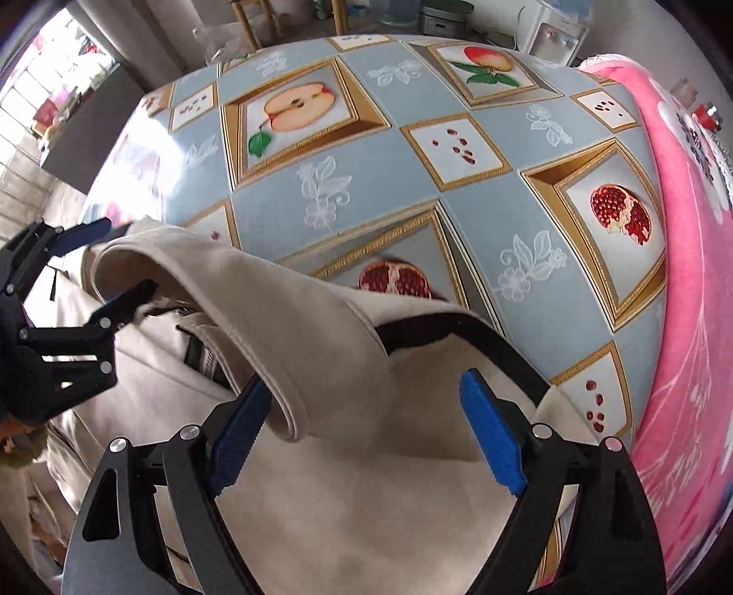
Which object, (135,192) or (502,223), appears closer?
(502,223)

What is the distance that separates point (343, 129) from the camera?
0.186m

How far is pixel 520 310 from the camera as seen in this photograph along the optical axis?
0.150 metres

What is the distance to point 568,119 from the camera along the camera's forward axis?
0.548 ft

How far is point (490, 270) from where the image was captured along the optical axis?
15.7 centimetres

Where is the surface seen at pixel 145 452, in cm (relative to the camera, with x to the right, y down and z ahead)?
(-7.0, 4.8, 6.0)

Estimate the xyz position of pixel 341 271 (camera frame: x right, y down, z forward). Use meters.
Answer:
(-0.013, -0.019, 0.167)

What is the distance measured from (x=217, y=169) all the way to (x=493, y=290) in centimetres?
22.4

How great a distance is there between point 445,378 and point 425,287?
54mm

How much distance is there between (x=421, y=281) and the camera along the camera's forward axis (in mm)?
162

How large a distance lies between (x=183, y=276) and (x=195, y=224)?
0.120 metres

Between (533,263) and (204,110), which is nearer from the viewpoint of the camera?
(533,263)

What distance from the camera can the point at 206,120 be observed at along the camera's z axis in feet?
0.675

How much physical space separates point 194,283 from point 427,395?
0.127m

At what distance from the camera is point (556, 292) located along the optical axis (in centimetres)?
14.9

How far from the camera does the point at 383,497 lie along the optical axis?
0.134 meters

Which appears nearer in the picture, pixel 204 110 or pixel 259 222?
pixel 259 222
